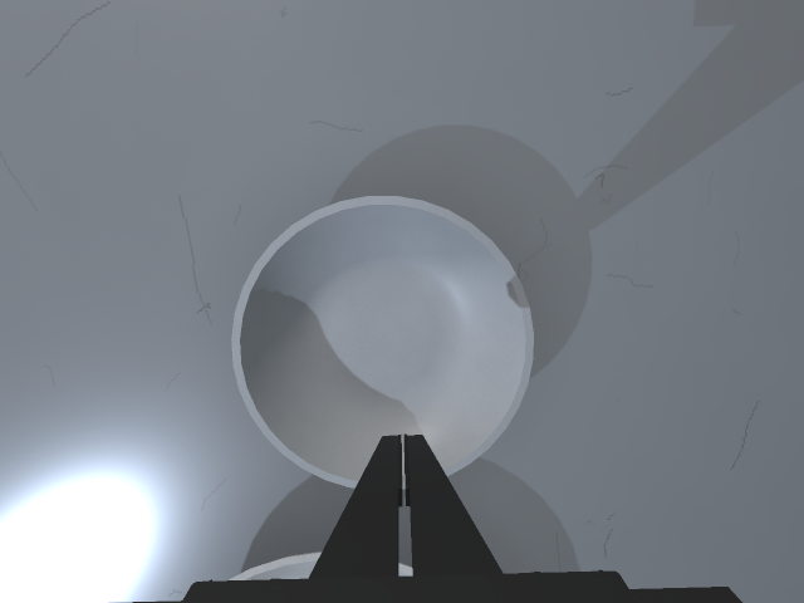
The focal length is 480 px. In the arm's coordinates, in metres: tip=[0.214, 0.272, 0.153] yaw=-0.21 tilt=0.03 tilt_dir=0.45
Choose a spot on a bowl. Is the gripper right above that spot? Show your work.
Bowl: at (381, 337)
Where the gripper would land: (398, 381)
Gap right in the picture ~ -0.007 m
Gap up in the picture ~ 0.019 m
Picture right, in the arm's axes = (cos(yaw), sin(yaw)) = (cos(-0.21), sin(-0.21)) = (0.978, -0.208)
Picture up, in the arm's axes = (-sin(yaw), cos(yaw)) = (0.208, 0.978)
Move = gap right * picture right + gap up * picture up = -0.007 * (0.978, -0.208) + 0.019 * (0.208, 0.978) = (-0.003, 0.020) m
Goal = tip + move = (0.214, 0.272) + (-0.003, 0.020) = (0.211, 0.292) m
Length of the move = sqrt((-0.003)**2 + 0.020**2) = 0.02022 m
Lined up (within 0.02 m)? 0.02022 >= 0.02, so no
